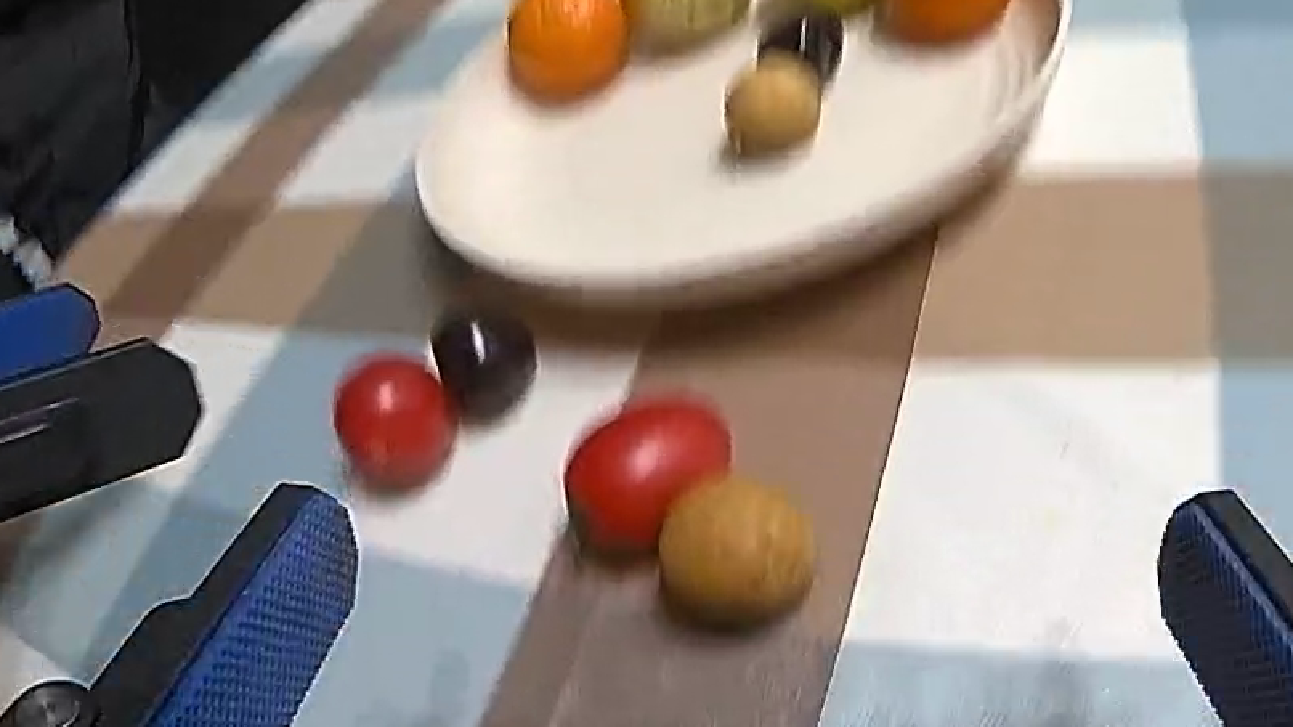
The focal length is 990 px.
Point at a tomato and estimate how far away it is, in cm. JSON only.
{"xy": [648, 471], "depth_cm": 17.8}
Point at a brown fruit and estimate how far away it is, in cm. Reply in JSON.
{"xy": [737, 551], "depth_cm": 16.0}
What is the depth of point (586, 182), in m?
0.295
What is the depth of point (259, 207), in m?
0.357
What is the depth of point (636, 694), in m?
0.167
